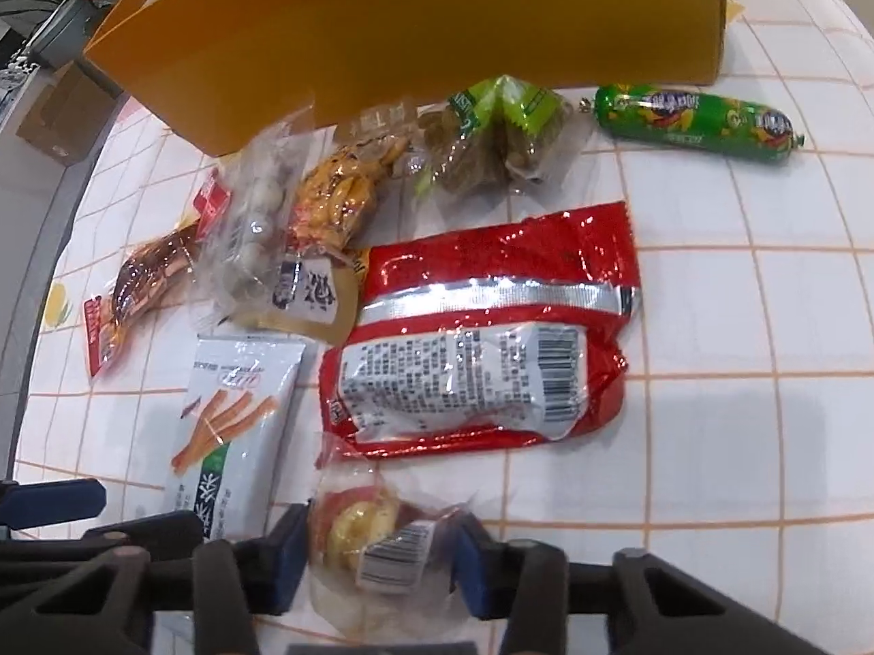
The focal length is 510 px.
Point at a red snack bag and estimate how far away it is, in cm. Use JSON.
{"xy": [482, 341], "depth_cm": 15.3}
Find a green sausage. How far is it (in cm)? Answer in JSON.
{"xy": [648, 114], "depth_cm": 15.4}
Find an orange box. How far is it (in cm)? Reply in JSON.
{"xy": [349, 24], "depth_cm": 17.4}
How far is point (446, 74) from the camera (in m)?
0.20
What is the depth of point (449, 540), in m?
0.12
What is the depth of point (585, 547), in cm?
14.8
